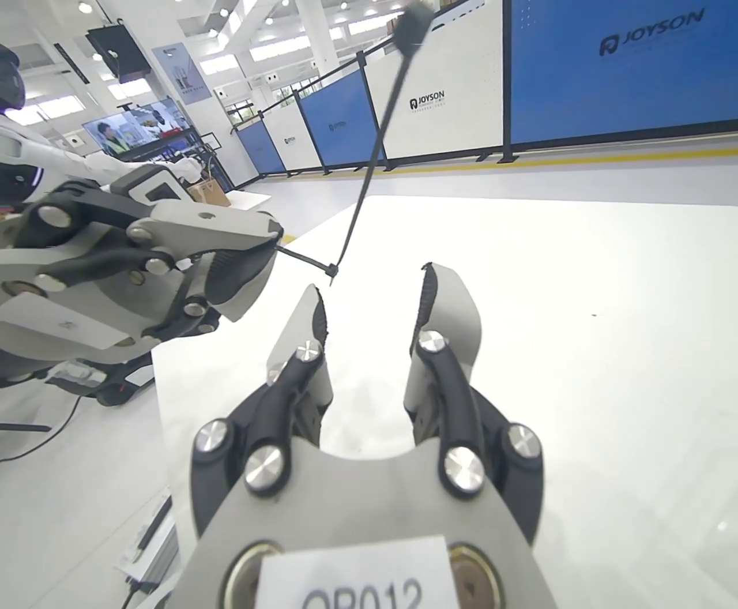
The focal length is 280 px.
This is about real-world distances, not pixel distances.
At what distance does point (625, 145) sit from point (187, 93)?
16.339ft

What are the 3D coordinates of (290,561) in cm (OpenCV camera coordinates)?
(-1.5, 4.7, 4.5)

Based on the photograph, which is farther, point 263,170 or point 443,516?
point 263,170

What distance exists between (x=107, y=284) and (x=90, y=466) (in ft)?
5.875

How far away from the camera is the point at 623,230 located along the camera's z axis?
1.002 feet

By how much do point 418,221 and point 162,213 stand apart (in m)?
0.431

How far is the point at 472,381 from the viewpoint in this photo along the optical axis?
226 mm

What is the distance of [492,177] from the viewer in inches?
77.59

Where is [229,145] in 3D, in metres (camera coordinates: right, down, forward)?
(-2.298, -2.365, 4.106)

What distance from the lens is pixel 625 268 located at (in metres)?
0.265

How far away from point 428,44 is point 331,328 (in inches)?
105.74

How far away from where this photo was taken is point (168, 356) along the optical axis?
1.288 feet

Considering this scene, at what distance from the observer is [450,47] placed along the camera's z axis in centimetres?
196.4

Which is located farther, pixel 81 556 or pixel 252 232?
pixel 81 556

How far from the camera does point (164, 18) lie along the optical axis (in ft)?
10.444

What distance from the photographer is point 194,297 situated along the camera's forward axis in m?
0.116

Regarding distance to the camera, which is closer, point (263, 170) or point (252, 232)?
point (252, 232)

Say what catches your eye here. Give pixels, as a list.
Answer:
- thin black zip tie (369, 173)
